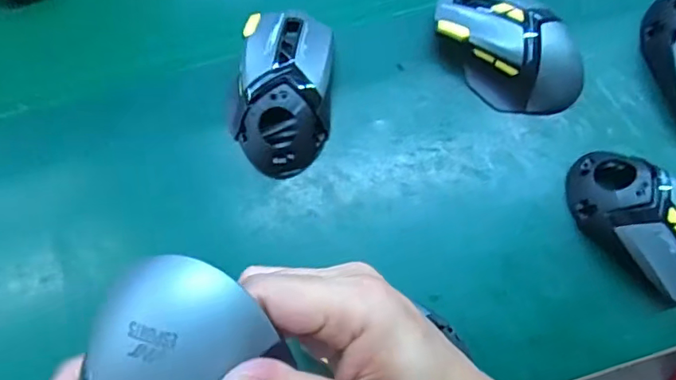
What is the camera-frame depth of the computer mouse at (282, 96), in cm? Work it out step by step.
Edge pixels: (295, 12), (274, 179)
Actual span across the view ≈ 12.0 cm
Span in the image = √((295 − 274)² + (179 − 12)²) = 168 px
Focal length ≈ 510 px
Depth = focal length × actual span ÷ span in the image = 510 × 12.0 ÷ 168 = 36.4 cm
